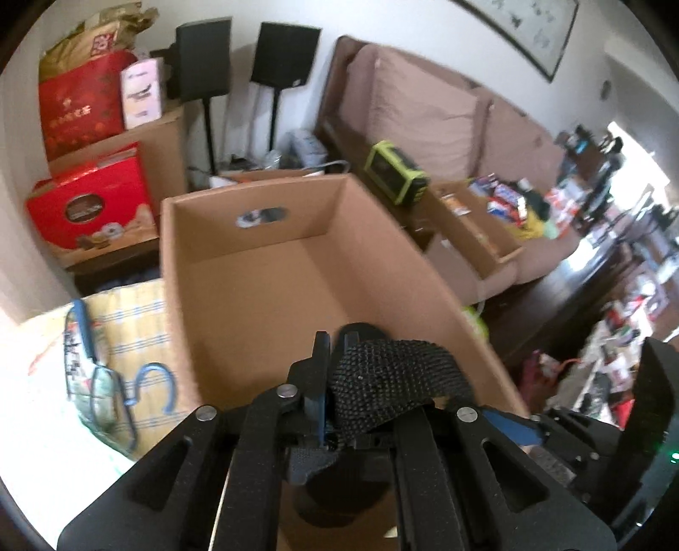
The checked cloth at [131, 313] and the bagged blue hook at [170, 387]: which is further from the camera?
checked cloth
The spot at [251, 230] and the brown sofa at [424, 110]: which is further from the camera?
brown sofa at [424, 110]
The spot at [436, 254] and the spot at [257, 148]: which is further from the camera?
spot at [257, 148]
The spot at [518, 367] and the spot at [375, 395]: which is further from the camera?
spot at [518, 367]
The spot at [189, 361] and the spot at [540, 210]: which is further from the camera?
spot at [540, 210]
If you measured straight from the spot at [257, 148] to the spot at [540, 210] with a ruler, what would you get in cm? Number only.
138.2
